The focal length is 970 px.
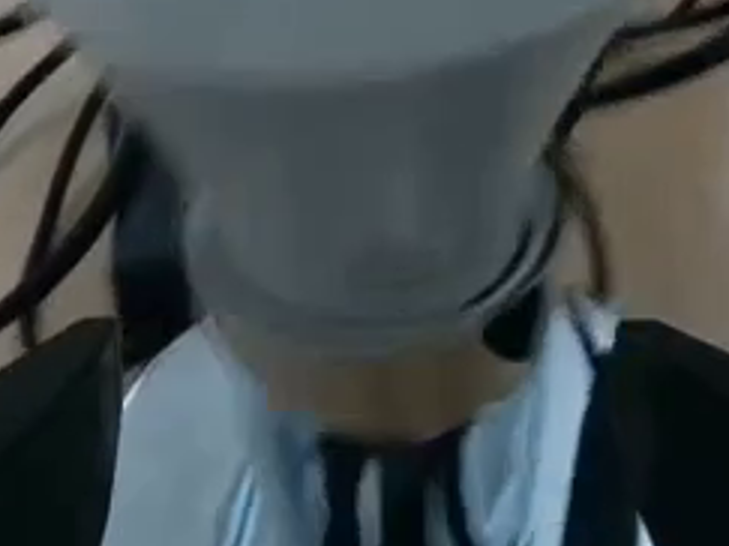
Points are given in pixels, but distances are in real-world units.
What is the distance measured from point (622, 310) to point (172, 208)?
3.81 inches

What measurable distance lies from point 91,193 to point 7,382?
148 millimetres

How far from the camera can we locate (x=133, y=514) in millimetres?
163

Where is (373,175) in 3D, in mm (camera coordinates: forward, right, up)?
(73, 1, 7)

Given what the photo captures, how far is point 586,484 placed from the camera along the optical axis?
154mm

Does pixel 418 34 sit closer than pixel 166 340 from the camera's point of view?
Yes

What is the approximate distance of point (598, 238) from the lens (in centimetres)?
20.4

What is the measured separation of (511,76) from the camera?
0.066 meters

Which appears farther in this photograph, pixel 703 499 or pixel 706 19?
pixel 706 19

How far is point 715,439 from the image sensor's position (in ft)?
0.290

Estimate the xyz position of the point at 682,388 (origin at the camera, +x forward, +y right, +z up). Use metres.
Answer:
(0.093, 0.029, -0.010)

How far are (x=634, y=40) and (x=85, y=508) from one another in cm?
19.9

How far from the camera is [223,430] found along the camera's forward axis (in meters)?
0.170

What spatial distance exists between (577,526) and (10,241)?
0.137m

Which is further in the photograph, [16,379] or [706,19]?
[706,19]

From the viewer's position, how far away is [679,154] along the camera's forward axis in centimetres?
21.8

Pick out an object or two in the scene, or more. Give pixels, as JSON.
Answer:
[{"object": "stem", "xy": [358, 526]}]

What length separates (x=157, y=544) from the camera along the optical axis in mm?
158
